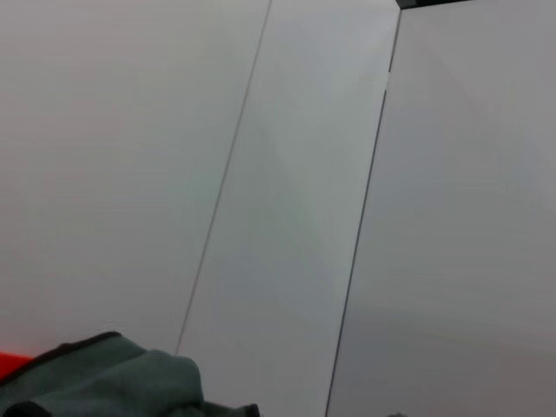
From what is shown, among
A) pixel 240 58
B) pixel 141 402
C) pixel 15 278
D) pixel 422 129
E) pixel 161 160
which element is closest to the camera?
pixel 141 402

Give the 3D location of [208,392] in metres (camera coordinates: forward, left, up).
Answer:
(0.672, 0.080, -0.229)

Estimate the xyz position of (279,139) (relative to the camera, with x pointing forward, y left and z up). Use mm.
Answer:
(791, -11, 107)

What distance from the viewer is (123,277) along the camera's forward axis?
563mm

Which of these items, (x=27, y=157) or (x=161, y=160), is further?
(x=161, y=160)

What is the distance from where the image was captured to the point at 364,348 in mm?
918

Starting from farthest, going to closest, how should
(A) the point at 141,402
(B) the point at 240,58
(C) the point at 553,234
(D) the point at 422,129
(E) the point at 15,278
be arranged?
(D) the point at 422,129
(C) the point at 553,234
(B) the point at 240,58
(E) the point at 15,278
(A) the point at 141,402

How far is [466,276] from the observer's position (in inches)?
34.73

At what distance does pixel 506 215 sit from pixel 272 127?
16.72 inches

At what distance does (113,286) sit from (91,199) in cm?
9.3

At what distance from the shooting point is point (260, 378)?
2.492 ft

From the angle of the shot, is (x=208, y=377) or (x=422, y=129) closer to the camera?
(x=208, y=377)

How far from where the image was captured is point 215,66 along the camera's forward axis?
2.215 ft

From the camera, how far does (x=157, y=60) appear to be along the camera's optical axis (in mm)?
601

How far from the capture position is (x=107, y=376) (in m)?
0.380

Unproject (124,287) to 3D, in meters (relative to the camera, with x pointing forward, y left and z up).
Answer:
(0.564, 0.156, -0.082)

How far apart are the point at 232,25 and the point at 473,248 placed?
20.97 inches

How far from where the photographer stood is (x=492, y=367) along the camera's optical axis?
32.33 inches

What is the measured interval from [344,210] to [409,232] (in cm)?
12.2

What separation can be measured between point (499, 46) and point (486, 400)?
62.8 cm

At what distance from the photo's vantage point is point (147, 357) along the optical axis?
1.415ft

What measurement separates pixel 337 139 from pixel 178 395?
62.8cm

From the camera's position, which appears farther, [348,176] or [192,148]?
[348,176]
